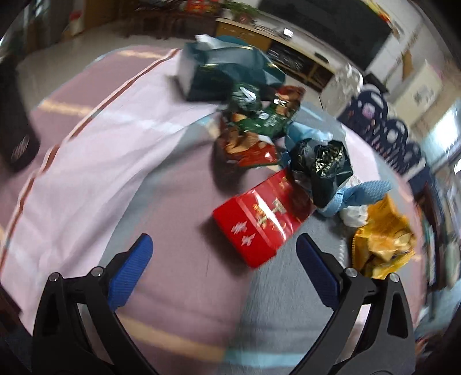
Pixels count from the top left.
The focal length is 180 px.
Does the red packet seen at (260, 219) fit in 3 centimeters of space side to side? (yes/no)
=> No.
distance from camera to the red packet seen at (260, 219)?
=> It's roughly 14.3 centimeters from the lens.
